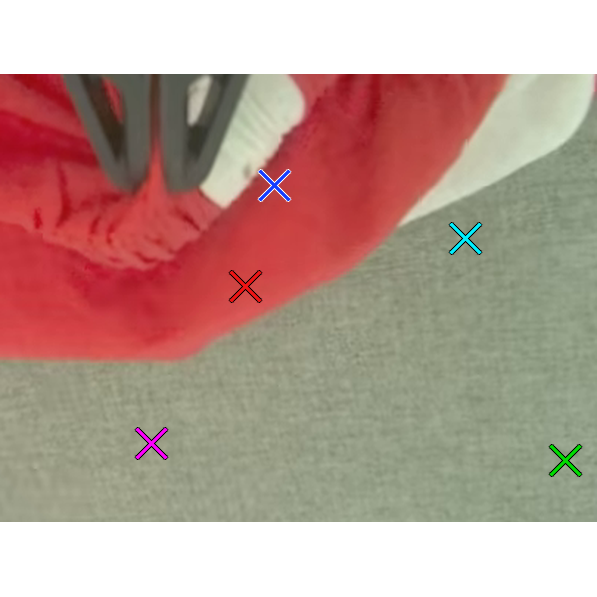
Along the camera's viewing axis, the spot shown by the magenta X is 7.8 inches out.
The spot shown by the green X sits 7.7 inches from the camera.
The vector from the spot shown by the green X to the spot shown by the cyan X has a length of 2.6 inches.
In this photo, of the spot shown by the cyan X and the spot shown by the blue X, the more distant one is the spot shown by the cyan X.
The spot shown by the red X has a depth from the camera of 5.1 inches.
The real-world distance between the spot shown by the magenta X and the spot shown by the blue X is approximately 4.0 inches.
